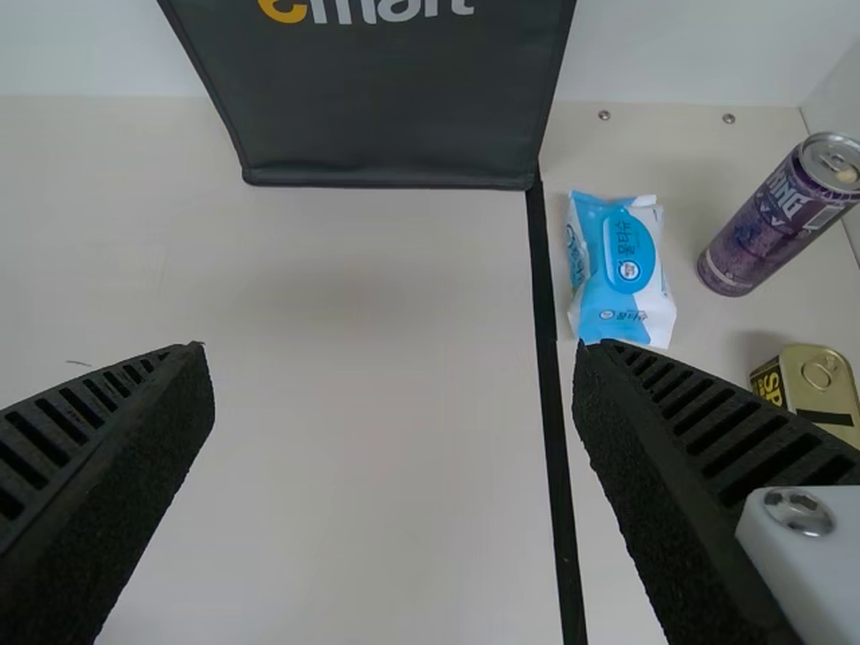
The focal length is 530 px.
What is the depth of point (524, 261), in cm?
50.6
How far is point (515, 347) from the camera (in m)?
0.468
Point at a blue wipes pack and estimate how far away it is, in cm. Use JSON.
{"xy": [622, 298], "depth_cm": 43.6}
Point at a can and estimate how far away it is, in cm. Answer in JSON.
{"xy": [813, 187], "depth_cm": 36.3}
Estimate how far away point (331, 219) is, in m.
0.521
